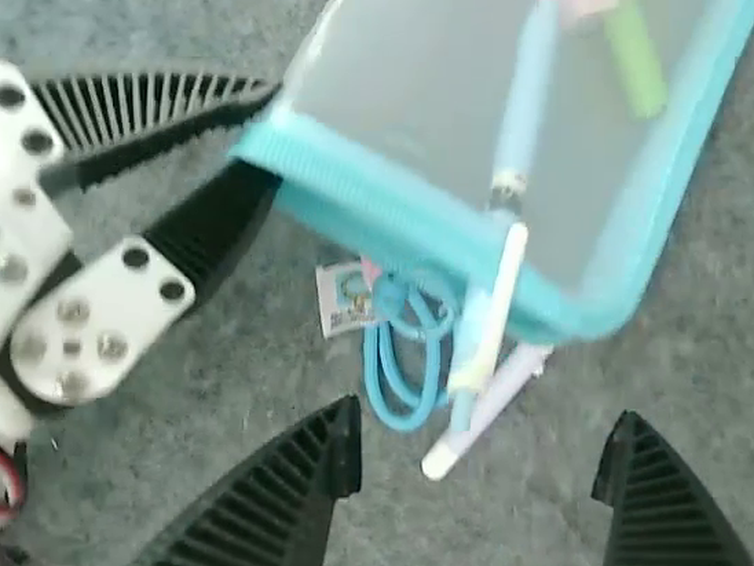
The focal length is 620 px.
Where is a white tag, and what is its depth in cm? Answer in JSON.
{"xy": [344, 294], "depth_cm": 25.5}
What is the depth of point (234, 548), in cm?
8.9
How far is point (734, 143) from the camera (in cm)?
25.2
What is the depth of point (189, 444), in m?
0.265
